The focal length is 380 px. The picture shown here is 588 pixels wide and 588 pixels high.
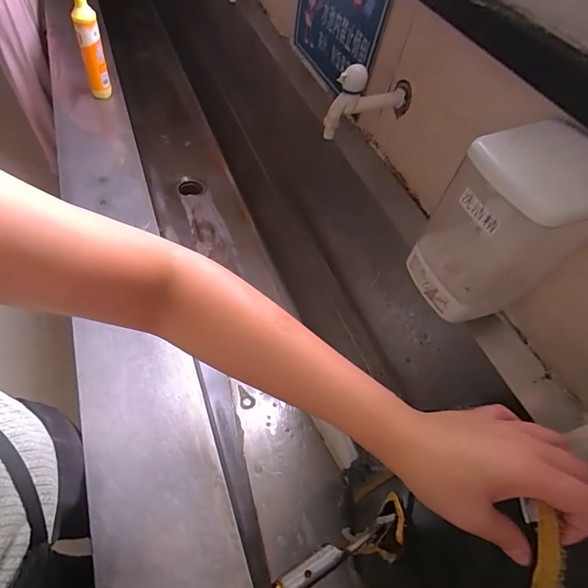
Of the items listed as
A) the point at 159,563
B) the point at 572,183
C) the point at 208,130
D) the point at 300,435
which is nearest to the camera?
the point at 572,183

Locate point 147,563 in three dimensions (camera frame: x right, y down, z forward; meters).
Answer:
(-0.202, 0.369, 0.487)

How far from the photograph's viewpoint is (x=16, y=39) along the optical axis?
130.1 centimetres

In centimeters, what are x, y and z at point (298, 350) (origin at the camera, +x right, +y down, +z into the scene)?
(0.1, 4.5, 29.5)

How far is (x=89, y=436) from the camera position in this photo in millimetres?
551

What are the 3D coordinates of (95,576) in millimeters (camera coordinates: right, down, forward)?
(-266, 378, 466)

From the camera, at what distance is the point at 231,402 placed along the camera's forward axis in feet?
2.79

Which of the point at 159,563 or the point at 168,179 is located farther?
the point at 168,179

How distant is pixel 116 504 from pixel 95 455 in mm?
78

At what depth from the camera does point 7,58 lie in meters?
1.32

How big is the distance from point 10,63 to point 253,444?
1.65 metres

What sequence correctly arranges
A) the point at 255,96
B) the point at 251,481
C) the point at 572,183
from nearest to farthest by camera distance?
the point at 572,183 < the point at 251,481 < the point at 255,96

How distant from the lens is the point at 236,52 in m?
1.15

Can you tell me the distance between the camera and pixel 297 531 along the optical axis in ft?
2.40

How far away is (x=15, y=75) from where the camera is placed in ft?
4.48

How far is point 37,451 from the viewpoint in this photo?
385 mm

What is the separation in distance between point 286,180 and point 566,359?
81.4 centimetres

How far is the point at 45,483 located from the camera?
1.238 ft

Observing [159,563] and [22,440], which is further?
[159,563]

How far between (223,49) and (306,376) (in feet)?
4.33

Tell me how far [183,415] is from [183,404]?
18 millimetres

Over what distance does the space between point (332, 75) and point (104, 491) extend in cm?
82.1

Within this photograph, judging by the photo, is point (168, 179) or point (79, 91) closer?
point (168, 179)
